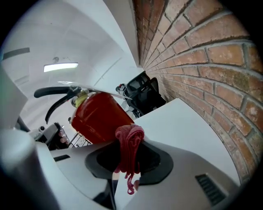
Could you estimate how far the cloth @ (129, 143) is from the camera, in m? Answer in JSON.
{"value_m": 0.088}
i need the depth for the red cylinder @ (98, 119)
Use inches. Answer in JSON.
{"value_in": 4.3}
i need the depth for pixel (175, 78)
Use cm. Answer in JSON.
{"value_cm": 39.6}
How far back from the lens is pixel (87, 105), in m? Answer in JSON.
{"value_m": 0.101}
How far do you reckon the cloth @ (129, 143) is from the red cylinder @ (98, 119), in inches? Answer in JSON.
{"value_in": 2.7}
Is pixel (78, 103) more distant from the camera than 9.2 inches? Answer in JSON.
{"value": false}
